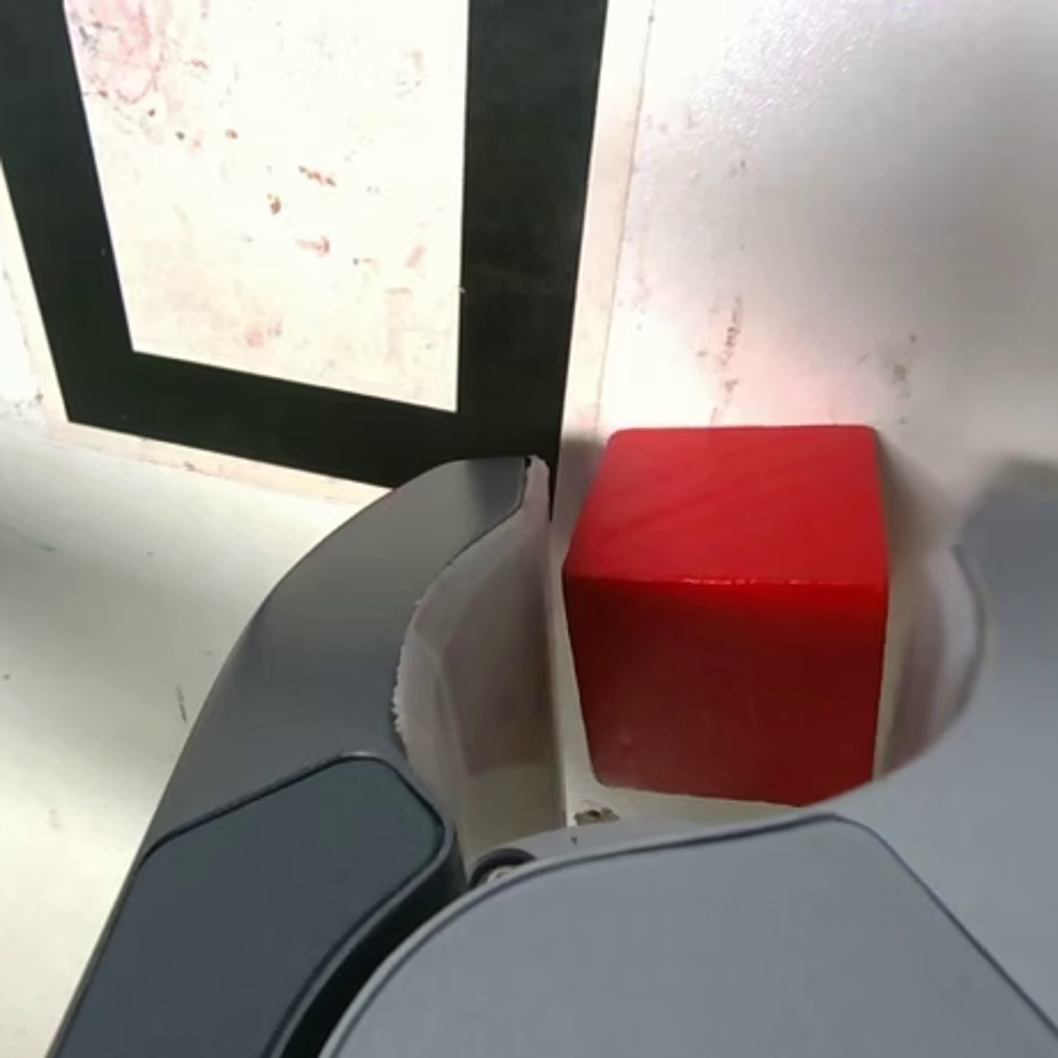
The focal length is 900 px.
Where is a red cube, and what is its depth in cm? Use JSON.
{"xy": [734, 603], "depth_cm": 11.0}
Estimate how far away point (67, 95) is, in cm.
13.6
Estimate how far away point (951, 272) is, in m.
0.12
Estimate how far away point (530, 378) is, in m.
0.14
